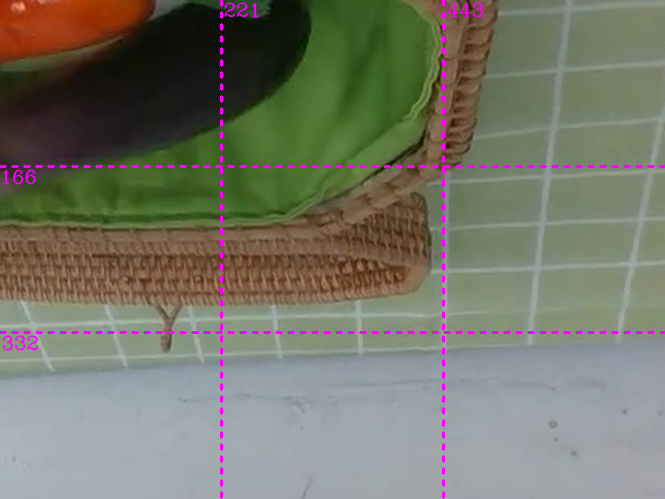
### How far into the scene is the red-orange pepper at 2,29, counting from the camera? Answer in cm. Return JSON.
{"value_cm": 49.5}

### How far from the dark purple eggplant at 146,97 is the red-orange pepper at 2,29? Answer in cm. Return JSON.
{"value_cm": 6.4}

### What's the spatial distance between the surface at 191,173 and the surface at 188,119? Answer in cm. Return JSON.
{"value_cm": 3.8}

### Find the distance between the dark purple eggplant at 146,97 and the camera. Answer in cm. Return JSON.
{"value_cm": 48.3}

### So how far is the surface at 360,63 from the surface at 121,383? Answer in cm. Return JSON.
{"value_cm": 40.4}

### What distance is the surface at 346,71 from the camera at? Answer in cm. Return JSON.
{"value_cm": 52.6}

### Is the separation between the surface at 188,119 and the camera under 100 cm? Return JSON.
{"value": true}

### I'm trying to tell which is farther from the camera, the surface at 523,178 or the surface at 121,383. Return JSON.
{"value": "surface at 121,383"}

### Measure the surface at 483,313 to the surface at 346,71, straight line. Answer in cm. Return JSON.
{"value_cm": 33.0}

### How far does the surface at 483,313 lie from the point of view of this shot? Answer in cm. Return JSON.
{"value_cm": 82.9}

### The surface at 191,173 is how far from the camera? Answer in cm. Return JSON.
{"value_cm": 52.5}

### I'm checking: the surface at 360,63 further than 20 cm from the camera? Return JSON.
{"value": true}

